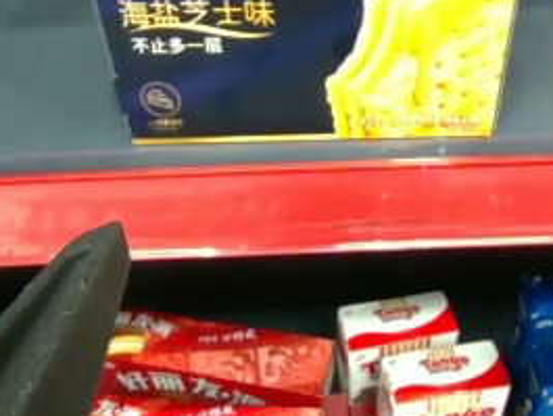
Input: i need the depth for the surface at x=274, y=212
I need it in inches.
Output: 12.7 inches
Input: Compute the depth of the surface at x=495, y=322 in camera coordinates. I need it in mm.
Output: 660 millimeters
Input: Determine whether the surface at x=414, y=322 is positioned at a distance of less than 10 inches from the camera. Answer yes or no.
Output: No
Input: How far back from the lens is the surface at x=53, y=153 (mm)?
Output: 317 millimeters
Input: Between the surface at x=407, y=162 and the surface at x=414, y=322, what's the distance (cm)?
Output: 28.8 centimeters
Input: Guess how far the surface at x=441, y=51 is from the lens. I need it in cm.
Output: 29.1 centimeters
